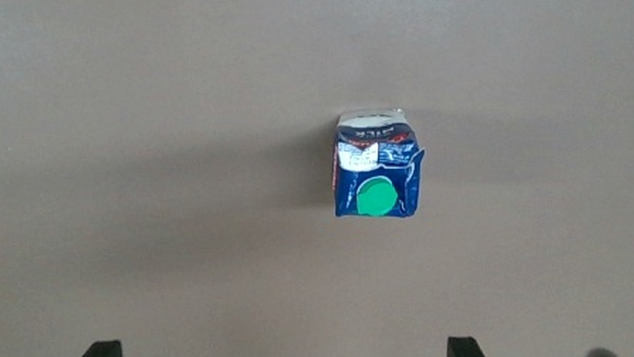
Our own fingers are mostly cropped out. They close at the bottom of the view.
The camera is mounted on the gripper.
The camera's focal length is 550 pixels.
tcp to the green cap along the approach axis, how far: 28.4 cm from the fingertips.
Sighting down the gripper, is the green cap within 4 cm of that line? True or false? False.
